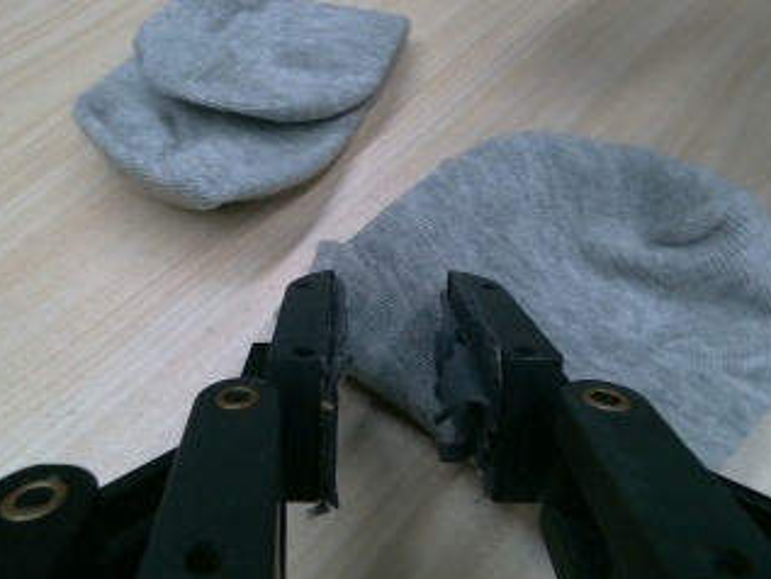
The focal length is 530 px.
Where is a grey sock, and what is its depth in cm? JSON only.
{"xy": [271, 59], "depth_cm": 16.0}
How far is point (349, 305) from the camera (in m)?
0.102
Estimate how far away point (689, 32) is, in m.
0.169
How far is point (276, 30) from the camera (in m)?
0.161
